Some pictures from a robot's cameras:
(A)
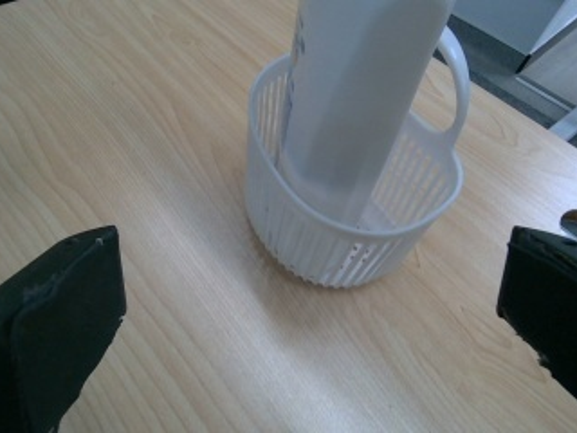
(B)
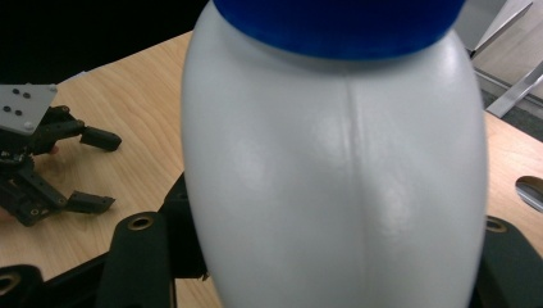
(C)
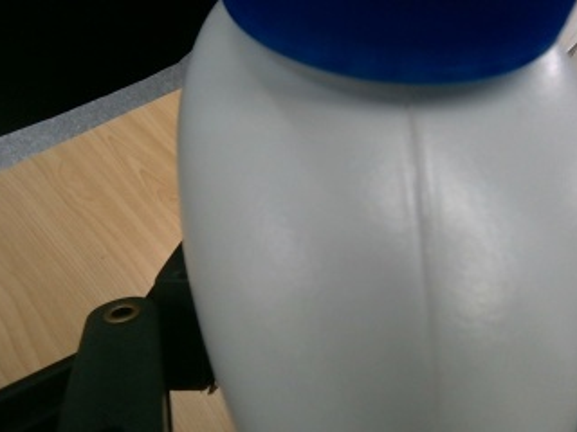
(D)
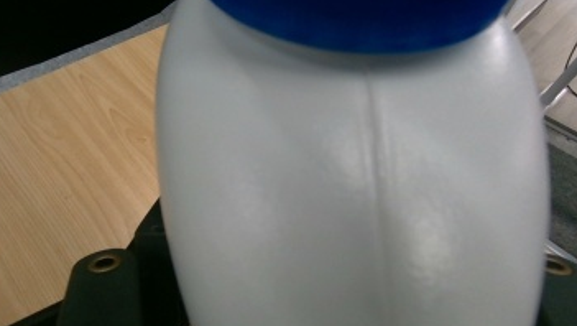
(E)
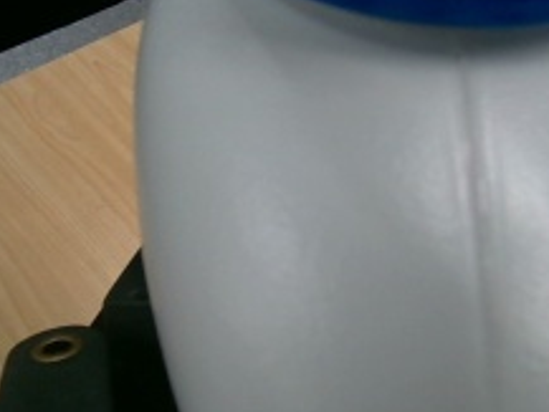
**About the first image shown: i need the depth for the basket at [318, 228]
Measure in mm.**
191 mm

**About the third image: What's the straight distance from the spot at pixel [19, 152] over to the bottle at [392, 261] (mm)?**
1671 mm

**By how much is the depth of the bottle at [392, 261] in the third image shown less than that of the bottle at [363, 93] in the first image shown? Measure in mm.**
85 mm

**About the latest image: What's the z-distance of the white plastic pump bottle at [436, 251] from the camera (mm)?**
56 mm

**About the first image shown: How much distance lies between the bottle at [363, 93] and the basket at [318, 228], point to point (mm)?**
71 mm

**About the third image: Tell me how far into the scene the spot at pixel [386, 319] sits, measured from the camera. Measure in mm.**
56 mm

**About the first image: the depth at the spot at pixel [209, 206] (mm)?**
289 mm

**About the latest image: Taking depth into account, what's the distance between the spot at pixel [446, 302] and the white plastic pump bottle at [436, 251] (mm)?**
5 mm

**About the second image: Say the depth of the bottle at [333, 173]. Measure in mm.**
57 mm

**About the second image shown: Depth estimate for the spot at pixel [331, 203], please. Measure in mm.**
56 mm

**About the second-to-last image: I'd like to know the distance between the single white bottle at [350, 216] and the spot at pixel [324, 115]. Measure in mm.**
18 mm

